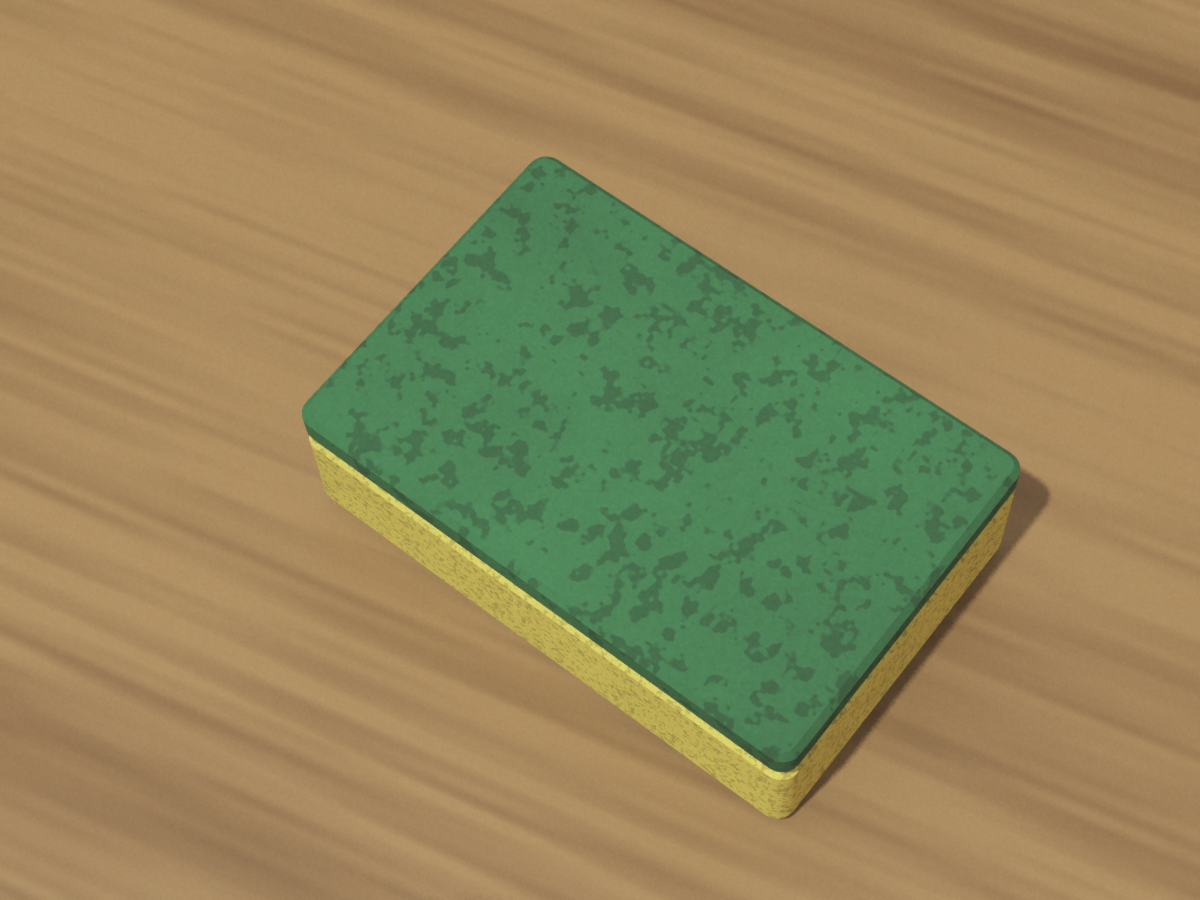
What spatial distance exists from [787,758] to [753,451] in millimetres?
44

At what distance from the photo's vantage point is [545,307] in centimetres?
34.1

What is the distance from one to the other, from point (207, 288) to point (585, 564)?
89 mm

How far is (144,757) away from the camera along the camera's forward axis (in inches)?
13.41

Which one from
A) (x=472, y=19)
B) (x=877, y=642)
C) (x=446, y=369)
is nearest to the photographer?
(x=877, y=642)

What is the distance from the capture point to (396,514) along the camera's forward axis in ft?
1.11

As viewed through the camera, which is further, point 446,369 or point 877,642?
point 446,369

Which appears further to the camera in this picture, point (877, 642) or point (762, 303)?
point (762, 303)

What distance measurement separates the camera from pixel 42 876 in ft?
1.09

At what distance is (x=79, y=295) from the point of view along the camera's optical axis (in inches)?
14.79

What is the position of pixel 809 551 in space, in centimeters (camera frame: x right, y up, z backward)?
(2.8, -1.4, -32.3)

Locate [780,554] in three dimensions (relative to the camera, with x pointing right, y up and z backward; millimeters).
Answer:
(24, -14, -323)

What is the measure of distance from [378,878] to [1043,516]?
4.33 inches

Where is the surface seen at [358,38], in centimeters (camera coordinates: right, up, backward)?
(-4.0, 6.8, -39.6)

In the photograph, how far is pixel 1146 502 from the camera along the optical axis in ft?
1.16

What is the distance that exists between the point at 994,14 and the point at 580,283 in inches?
3.83

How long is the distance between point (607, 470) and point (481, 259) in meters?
0.04

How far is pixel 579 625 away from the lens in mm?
322

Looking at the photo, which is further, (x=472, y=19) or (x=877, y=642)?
(x=472, y=19)

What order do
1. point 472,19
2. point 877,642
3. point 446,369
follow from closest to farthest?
1. point 877,642
2. point 446,369
3. point 472,19

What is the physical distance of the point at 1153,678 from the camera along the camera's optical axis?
341 millimetres

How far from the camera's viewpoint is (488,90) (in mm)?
391
